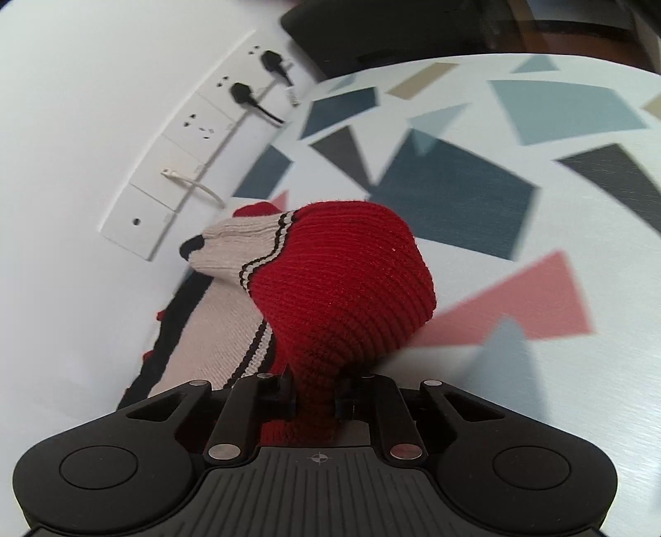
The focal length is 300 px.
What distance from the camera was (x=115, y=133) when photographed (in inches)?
13.18

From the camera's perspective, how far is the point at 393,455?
0.05 m

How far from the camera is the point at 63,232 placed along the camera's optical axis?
332mm

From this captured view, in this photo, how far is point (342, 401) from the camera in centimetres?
8.9

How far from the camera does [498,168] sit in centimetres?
18.3

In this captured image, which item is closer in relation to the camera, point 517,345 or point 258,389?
point 258,389

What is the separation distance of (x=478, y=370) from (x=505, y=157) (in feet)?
0.51

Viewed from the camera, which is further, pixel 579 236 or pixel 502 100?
pixel 502 100

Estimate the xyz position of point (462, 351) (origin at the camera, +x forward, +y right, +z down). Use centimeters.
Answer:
(15.5, 8.0, 3.6)

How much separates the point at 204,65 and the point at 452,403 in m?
0.53

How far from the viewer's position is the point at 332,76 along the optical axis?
0.45m

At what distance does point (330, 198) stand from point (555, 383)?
24.6cm

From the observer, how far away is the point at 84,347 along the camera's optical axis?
0.39 meters

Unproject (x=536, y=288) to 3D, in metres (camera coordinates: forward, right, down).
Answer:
(0.139, 0.120, 0.001)

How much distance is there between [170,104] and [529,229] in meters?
0.47

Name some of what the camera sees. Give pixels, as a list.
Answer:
- sweater (350, 288)

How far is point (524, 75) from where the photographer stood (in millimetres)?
190

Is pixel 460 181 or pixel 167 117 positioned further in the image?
pixel 167 117
